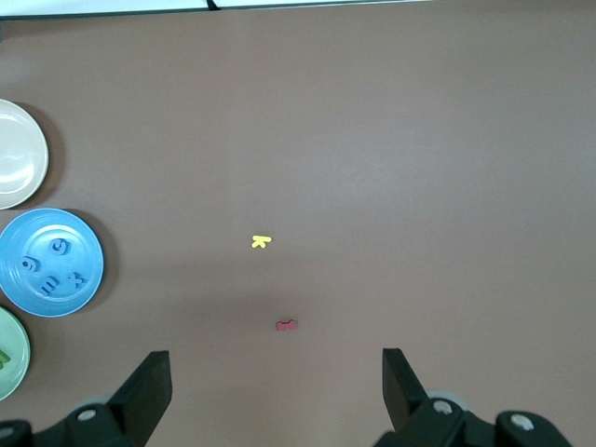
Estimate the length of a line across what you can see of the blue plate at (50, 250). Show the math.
True span: about 19.6 cm
Edges: (51, 209), (51, 317)
Apparent span = 317 - 209 = 108 px
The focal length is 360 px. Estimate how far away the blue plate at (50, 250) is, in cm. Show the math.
Depth = focal length * true span / apparent span = 360 * 19.6 / 108 = 65.3 cm
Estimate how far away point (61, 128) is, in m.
0.656
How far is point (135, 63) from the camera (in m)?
0.648
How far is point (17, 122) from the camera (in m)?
0.645
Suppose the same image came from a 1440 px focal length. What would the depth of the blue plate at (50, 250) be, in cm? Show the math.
Depth = focal length * true span / apparent span = 1440 * 19.6 / 108 = 261.3 cm
